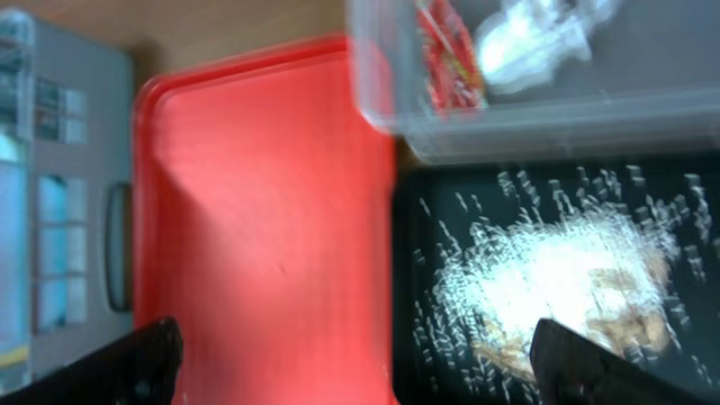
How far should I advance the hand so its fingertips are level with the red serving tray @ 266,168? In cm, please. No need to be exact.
27 cm.
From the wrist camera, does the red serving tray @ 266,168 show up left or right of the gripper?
Left.
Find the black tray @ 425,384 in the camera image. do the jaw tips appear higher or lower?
Higher.
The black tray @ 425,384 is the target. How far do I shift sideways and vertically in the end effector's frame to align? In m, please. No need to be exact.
0.06 m to the right and 0.19 m down.
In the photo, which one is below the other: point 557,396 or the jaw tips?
Point 557,396.
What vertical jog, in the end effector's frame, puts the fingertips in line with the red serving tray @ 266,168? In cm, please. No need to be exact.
5 cm down.
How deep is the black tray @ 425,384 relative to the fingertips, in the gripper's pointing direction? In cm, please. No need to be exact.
13 cm.
